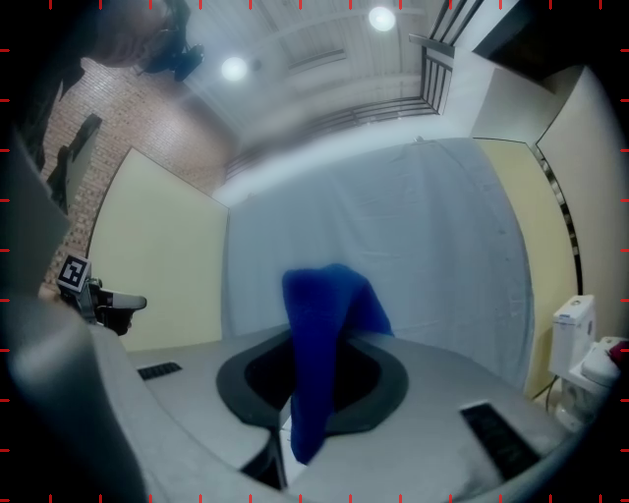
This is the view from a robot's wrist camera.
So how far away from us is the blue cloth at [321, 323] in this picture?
Approximately 8.1 cm.
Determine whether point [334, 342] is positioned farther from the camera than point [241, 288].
No.
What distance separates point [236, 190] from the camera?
Approximately 204.0 cm.
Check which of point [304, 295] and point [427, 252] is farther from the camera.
Point [427, 252].
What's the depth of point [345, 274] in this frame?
Approximately 9.6 cm.
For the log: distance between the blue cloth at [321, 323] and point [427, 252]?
Approximately 64.4 cm.
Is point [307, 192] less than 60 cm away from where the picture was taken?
No.
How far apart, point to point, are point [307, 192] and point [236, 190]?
Approximately 178.9 cm.
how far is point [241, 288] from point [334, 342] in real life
Approximately 95.5 cm.
